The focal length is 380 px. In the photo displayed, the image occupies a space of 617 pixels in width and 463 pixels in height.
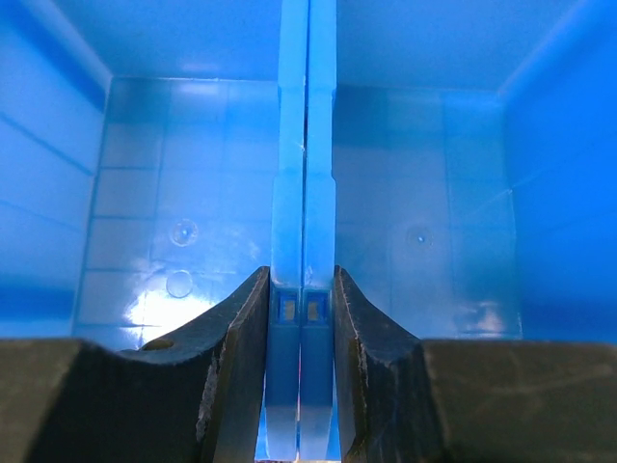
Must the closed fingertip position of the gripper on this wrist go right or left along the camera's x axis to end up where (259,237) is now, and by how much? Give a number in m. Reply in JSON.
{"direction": "left", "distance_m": 0.030}

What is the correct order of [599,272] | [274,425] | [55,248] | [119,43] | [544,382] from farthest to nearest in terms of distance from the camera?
[119,43] → [55,248] → [599,272] → [274,425] → [544,382]

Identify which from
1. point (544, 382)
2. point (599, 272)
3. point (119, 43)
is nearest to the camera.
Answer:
point (544, 382)

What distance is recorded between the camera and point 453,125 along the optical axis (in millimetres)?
261

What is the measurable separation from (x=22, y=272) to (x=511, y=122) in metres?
0.303

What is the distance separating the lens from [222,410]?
0.067m

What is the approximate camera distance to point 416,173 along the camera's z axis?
0.833 feet

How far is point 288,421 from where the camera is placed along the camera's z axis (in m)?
0.127

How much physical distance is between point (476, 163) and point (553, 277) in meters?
0.088

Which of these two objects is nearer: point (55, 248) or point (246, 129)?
point (55, 248)

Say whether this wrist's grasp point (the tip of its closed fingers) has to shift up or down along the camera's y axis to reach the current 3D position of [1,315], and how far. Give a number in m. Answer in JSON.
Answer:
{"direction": "down", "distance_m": 0.024}

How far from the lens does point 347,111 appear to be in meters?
0.257

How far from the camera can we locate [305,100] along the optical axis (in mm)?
144

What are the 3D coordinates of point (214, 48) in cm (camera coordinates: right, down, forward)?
(-6.4, -11.4, 23.7)

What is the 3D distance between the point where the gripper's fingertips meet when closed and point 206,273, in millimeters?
109

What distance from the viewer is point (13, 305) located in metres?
0.188

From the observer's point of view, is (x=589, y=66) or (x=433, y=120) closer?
(x=589, y=66)

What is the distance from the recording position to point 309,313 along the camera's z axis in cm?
13.0

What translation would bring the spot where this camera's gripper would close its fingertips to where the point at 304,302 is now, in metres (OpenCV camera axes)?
(0.001, 0.006, -0.019)

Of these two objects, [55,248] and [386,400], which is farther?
[55,248]

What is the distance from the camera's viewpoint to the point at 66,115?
0.218 meters

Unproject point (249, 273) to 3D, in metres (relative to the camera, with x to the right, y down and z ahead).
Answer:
(-0.042, 0.027, 0.238)

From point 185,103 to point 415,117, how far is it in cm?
15.9

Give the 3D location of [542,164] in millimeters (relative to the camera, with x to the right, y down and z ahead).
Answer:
(135, -39, 223)

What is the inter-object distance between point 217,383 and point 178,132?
222 mm

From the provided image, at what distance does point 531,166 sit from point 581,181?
0.040 metres

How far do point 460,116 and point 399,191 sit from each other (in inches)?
2.80
